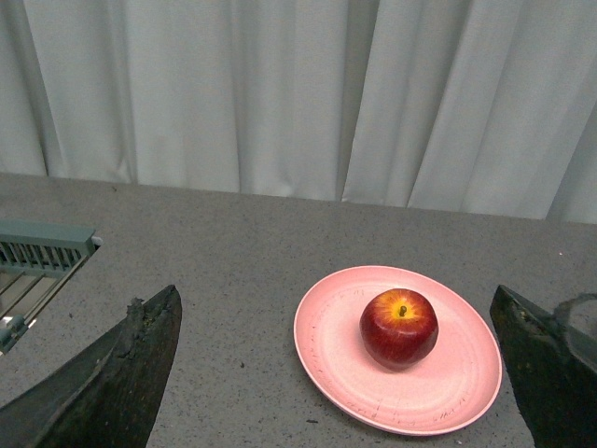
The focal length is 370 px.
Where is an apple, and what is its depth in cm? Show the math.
Pixel: (398, 326)
Edges: (364, 345), (433, 310)
Apparent span = sqrt((433 - 364)**2 + (345 - 310)**2) = 77 px
Actual span ~ 7.9 cm
Depth = focal length * actual span / apparent span = 370 * 7.9 / 77 = 38.0 cm
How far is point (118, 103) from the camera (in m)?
0.682
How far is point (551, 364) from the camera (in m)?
0.078
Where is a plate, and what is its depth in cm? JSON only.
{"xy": [436, 397], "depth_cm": 38.2}
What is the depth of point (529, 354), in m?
0.084
